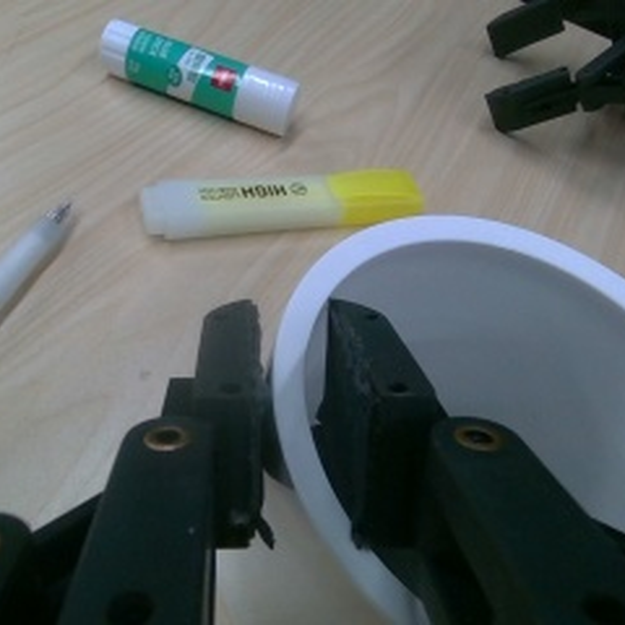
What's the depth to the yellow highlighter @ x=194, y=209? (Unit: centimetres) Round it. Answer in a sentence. The camera sees the yellow highlighter @ x=194, y=209 at a depth of 22 centimetres.
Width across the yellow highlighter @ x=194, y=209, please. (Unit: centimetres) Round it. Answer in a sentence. To fit around the yellow highlighter @ x=194, y=209, the fingers should spread 2 centimetres.
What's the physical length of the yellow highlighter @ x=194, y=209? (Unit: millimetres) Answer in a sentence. The longest visible dimension of the yellow highlighter @ x=194, y=209 is 119 millimetres.
